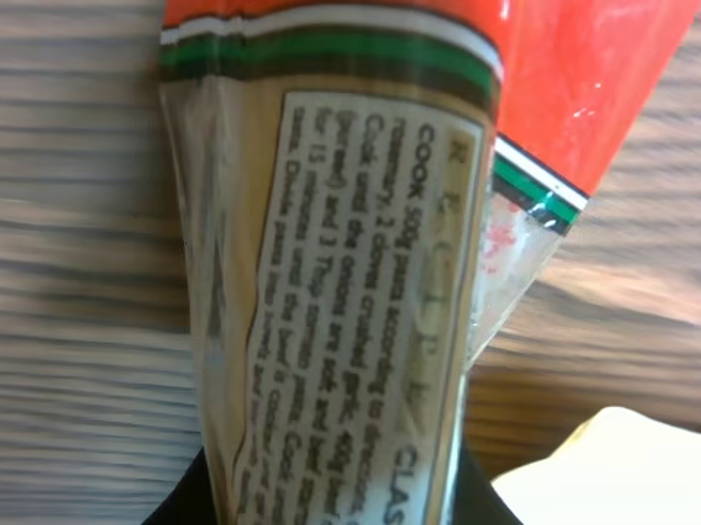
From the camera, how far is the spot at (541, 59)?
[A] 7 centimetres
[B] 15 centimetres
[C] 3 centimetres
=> [A]
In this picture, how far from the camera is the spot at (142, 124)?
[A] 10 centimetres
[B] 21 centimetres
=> [A]
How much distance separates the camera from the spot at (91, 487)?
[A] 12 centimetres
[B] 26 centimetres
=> [A]
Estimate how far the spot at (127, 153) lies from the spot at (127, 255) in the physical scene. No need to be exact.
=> 2 centimetres
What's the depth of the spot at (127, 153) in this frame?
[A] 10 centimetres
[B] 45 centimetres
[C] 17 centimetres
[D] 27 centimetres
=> [A]
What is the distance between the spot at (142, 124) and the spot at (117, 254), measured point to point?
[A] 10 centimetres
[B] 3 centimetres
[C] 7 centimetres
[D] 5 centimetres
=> [B]
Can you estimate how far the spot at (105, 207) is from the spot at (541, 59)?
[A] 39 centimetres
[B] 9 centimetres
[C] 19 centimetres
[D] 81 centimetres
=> [B]
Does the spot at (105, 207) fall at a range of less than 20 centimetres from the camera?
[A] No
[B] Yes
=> [B]
